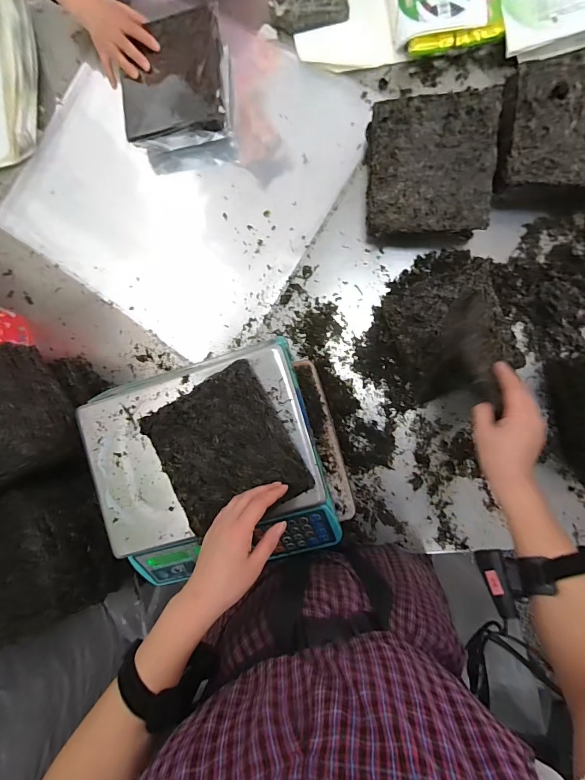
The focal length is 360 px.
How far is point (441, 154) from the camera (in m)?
0.554
